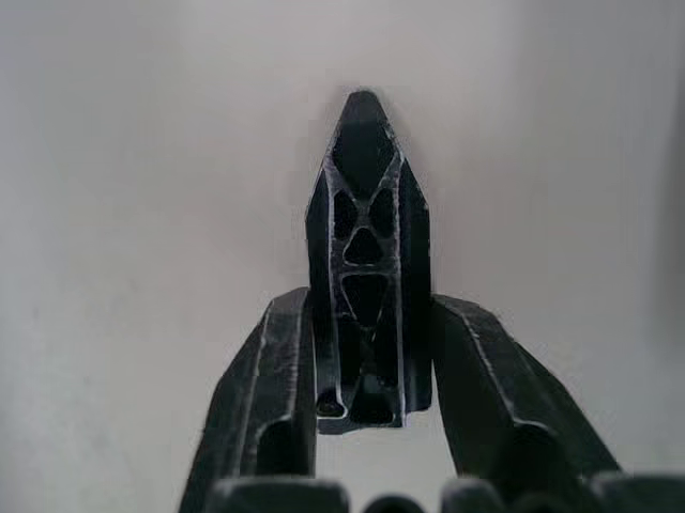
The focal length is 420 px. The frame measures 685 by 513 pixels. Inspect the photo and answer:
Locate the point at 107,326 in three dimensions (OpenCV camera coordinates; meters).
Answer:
(-0.069, 0.022, 0.121)

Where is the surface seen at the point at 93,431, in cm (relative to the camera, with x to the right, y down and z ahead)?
(-8.0, 5.7, 13.2)

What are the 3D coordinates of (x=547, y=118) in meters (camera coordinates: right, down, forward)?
(0.042, -0.028, 0.087)

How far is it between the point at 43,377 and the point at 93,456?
3.0 centimetres

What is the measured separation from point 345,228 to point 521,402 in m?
0.044

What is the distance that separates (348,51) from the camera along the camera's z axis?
0.091 meters

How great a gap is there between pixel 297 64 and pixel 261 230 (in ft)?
0.129

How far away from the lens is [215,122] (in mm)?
100

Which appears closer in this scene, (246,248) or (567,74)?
(567,74)

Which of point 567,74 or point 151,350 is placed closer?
point 567,74

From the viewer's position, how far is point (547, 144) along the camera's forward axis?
0.088 m

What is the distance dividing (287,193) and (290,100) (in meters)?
0.021

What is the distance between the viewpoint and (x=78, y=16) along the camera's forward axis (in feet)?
0.331

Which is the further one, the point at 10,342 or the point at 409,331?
the point at 10,342

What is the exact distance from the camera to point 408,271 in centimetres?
8.6

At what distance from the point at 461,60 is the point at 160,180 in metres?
0.077

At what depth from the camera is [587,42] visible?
0.083m

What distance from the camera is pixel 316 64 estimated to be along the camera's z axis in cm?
9.3

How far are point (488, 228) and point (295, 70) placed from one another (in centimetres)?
5.6

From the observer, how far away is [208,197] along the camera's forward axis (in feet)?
0.345

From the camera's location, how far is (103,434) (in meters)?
0.131
